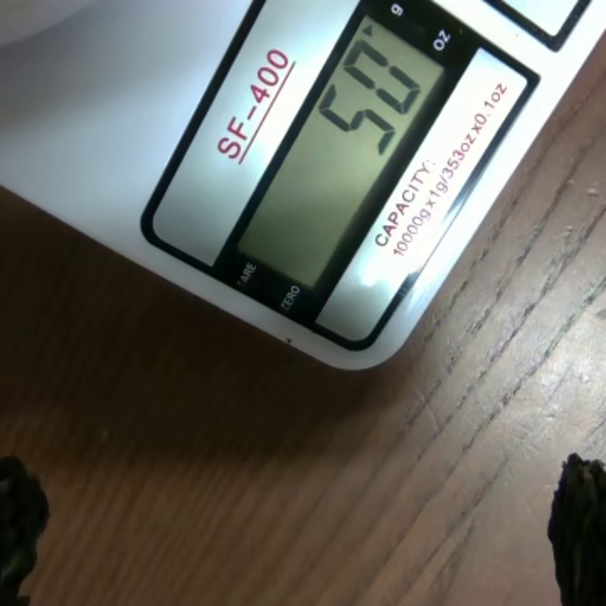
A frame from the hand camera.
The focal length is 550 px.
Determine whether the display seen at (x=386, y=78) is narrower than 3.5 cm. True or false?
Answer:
true
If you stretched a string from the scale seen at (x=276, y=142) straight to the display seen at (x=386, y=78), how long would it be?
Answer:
2.5 cm
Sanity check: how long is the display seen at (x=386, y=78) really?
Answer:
5.3 cm
